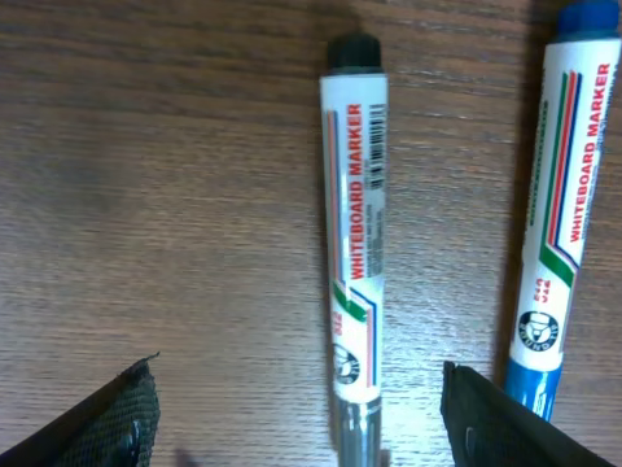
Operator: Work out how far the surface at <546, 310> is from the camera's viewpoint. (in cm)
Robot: I'd estimate 12.3 cm.
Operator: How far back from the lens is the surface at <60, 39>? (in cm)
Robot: Close to 10.3 cm.
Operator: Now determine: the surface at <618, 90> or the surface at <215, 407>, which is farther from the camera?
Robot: The surface at <215, 407> lies farther out.
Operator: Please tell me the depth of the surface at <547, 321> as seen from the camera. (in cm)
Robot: Looks like 12.4 cm.
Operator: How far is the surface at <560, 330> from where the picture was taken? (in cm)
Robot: Its depth is about 12.5 cm.
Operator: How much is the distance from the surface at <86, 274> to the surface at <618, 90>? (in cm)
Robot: Best guess: 16.3 cm.
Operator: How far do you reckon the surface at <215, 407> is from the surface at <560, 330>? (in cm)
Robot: It's about 11.2 cm.
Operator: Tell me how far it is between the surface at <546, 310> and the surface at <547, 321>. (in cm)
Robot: Straight line: 0.3 cm.
